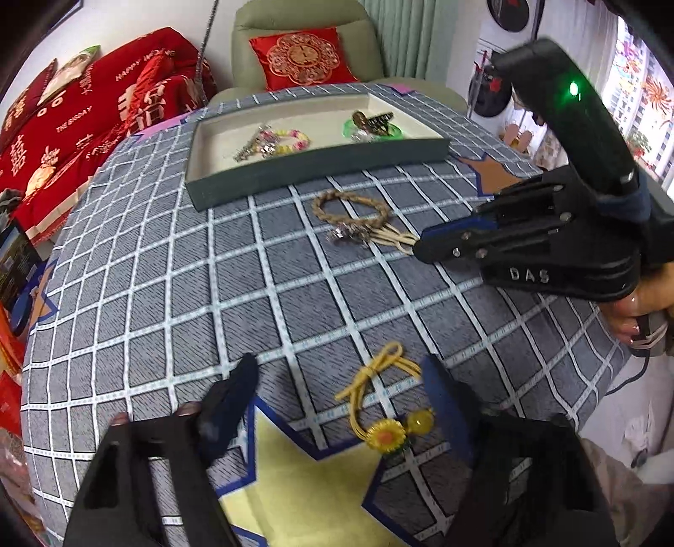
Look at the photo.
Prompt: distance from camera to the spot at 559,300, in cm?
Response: Close to 17.0 cm.

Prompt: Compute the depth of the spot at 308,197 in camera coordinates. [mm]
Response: 220 mm or so.

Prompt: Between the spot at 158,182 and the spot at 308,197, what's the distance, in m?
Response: Roughly 0.209 m in a straight line.

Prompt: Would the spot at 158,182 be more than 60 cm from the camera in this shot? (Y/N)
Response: N

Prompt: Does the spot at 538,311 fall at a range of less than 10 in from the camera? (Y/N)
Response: Y

